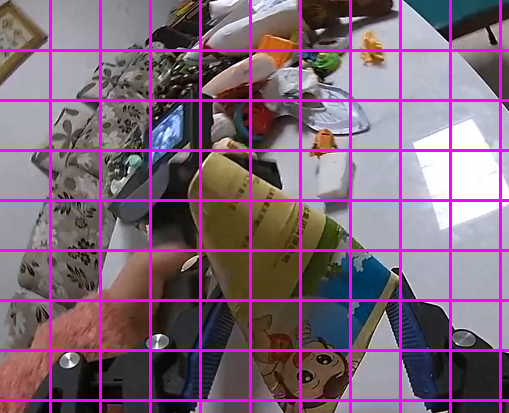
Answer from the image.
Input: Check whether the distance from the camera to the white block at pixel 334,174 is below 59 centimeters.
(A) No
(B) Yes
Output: B
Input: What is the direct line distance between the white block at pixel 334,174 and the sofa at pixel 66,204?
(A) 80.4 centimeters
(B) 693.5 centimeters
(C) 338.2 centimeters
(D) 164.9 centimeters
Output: D
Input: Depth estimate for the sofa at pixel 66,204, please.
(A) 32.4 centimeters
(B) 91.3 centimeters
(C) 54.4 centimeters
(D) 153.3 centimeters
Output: D
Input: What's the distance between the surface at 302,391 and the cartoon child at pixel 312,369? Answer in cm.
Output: 0.9 centimeters.
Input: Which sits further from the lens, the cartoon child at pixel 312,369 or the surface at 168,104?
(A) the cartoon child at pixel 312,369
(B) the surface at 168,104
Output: B
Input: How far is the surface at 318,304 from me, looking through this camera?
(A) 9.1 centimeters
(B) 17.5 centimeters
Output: A
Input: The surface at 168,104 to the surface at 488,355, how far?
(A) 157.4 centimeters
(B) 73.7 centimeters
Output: B
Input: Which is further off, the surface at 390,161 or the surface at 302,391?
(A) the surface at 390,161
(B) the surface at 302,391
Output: A
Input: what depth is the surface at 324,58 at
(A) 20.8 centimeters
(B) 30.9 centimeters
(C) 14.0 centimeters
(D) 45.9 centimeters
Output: D
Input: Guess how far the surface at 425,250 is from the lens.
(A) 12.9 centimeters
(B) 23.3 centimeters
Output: B
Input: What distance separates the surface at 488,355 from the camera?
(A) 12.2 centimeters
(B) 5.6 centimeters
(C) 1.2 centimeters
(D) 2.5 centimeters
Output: B
